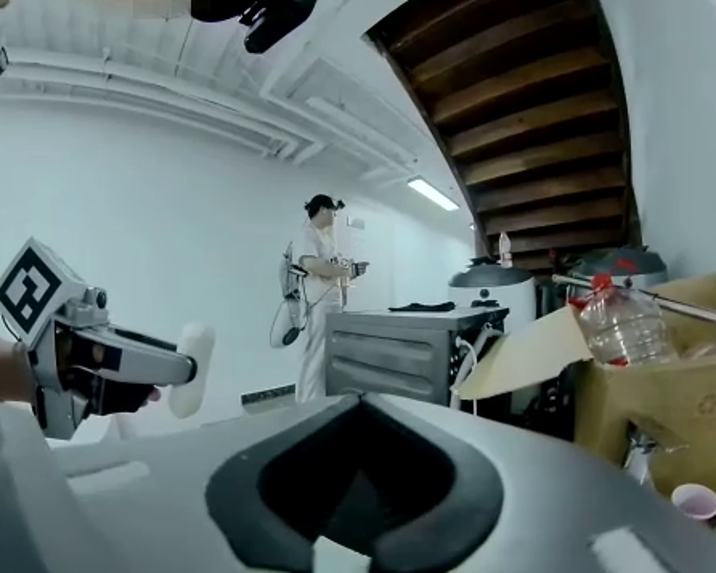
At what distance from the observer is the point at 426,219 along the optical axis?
3.822m

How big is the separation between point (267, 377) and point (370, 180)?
8.265 feet

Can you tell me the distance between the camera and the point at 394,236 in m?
3.269

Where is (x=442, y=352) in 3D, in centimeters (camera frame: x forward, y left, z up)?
(59.1, -21.3, -16.9)

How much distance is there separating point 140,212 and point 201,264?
0.604m

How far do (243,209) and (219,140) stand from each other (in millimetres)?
670

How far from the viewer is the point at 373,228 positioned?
3.004 meters

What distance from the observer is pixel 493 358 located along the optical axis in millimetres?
543

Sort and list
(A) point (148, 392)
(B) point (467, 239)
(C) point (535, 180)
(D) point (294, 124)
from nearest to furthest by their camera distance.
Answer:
(A) point (148, 392), (C) point (535, 180), (D) point (294, 124), (B) point (467, 239)

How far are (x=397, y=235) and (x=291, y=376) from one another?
2.258 m

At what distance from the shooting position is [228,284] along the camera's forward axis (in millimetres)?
1841

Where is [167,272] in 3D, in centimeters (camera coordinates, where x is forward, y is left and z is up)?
(152.0, 139.6, 9.0)

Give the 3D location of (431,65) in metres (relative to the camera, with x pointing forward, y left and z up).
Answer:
(1.157, -0.464, 1.398)

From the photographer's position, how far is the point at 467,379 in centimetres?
49.9

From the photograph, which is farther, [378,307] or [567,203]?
[378,307]

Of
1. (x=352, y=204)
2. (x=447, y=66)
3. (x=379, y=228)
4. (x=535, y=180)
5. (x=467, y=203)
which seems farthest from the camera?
(x=379, y=228)

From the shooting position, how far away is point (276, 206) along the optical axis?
2.144 meters

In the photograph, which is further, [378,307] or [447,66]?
[378,307]

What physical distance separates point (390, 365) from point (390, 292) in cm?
249.4

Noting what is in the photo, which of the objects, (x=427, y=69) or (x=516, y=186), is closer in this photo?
(x=427, y=69)

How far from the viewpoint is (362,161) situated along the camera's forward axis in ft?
8.738

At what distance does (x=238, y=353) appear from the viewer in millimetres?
1862

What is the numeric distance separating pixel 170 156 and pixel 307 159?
1336 mm
